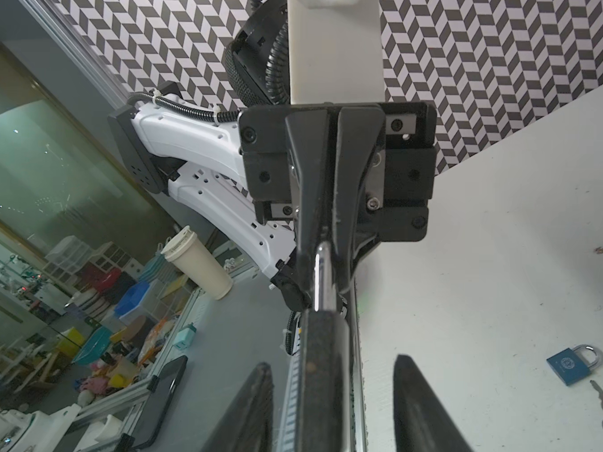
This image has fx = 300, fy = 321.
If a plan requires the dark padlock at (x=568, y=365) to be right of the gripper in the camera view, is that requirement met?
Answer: yes
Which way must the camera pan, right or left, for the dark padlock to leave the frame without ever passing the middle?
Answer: left
